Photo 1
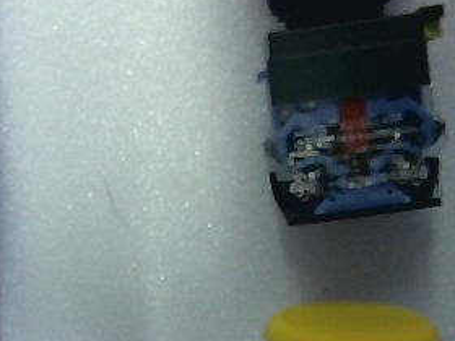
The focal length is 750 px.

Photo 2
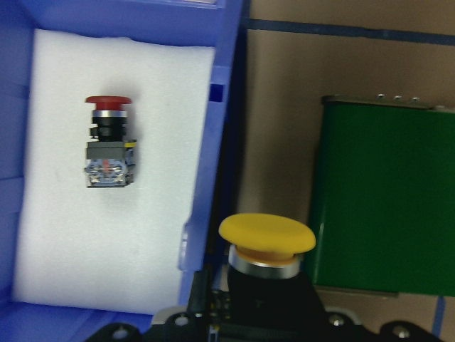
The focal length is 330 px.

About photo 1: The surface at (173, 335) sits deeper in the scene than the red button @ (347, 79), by 3.4 centimeters.
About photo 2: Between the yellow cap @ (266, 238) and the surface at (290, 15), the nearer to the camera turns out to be the yellow cap @ (266, 238).
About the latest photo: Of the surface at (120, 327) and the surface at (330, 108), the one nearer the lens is the surface at (120, 327).
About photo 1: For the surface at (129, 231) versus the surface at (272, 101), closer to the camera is the surface at (272, 101).
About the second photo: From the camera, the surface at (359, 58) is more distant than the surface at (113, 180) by 4.7 centimeters.
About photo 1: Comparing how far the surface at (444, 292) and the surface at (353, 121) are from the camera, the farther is the surface at (444, 292).
